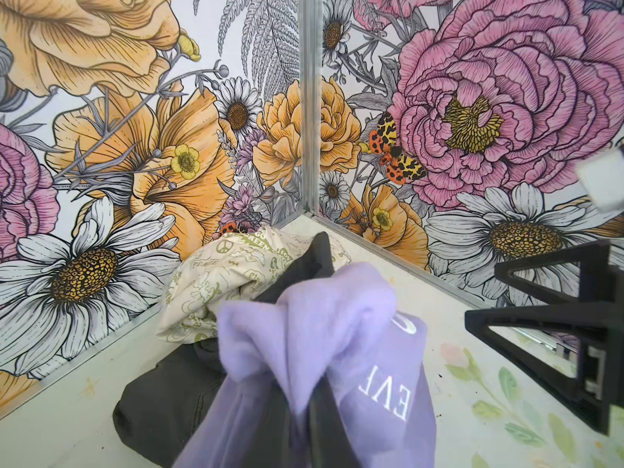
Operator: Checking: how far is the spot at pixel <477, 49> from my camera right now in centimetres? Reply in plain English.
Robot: Its depth is about 42.8 cm.
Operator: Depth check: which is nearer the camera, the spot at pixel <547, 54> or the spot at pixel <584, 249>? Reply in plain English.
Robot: The nearer one is the spot at pixel <584, 249>.
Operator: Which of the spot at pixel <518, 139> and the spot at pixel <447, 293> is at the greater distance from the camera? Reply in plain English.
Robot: The spot at pixel <447, 293> is further away.
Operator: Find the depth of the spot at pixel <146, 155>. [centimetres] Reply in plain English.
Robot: About 44.3 cm from the camera.
